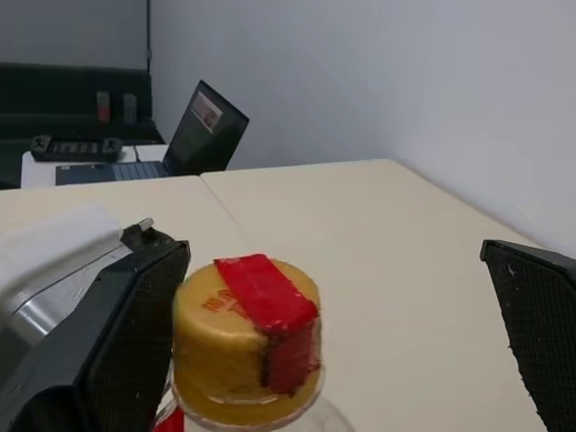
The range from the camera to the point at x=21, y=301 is ten centimetres.
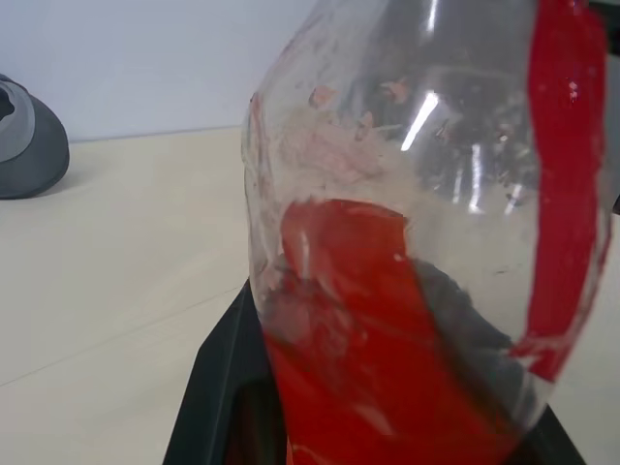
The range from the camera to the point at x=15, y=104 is thirty-six centimetres.
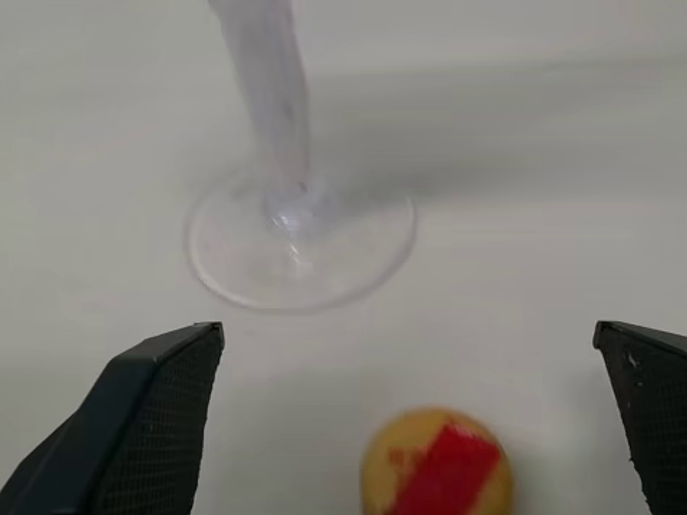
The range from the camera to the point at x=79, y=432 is six centimetres.
